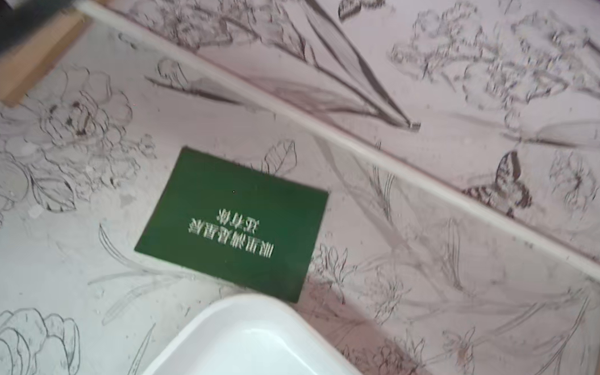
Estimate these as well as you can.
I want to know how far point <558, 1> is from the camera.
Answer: Around 46.3 centimetres
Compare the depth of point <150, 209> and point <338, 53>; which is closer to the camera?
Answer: Point <150, 209>
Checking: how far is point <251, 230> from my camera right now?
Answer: Around 34.3 centimetres
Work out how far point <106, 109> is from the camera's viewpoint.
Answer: Around 38.2 centimetres
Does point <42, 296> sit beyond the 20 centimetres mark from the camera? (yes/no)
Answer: Yes
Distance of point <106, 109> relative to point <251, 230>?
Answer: Around 17.6 centimetres
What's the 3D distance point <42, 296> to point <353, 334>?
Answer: Around 25.0 centimetres
